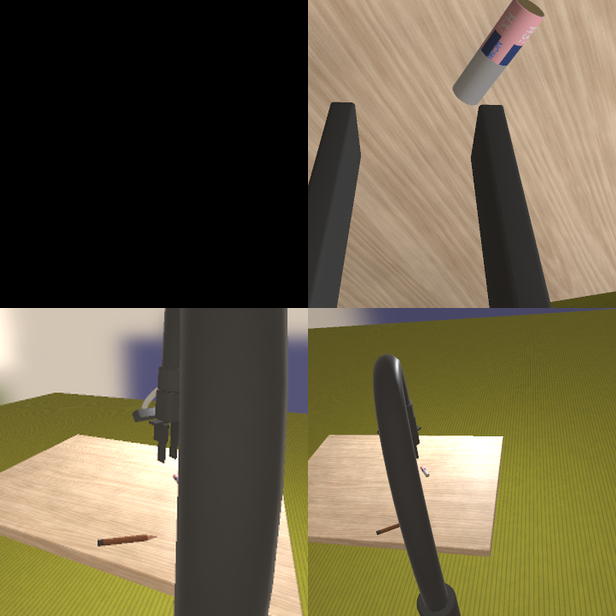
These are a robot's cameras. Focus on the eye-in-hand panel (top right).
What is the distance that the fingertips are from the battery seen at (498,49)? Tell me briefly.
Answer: Right now, the battery seen at (498,49) is 6.6 centimeters from the gripper tips.
